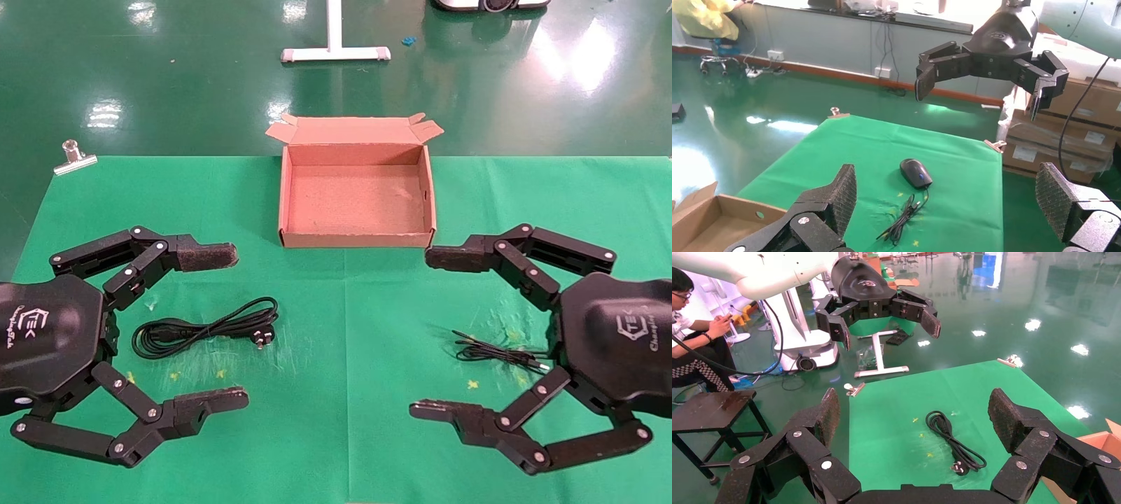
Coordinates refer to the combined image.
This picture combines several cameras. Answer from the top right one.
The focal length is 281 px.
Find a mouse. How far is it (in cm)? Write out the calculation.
Pixel: (916, 173)
Endpoints: (907, 181), (924, 165)
Apparent size = √((924 − 907)² + (181 − 165)²) = 23 px
Real size ≈ 6.0 cm
Distance from the camera = focal length × real size / apparent size = 281 × 6.0 / 23 = 73.3 cm
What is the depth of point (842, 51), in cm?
305.3
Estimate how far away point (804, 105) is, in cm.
263.4
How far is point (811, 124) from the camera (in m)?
2.363
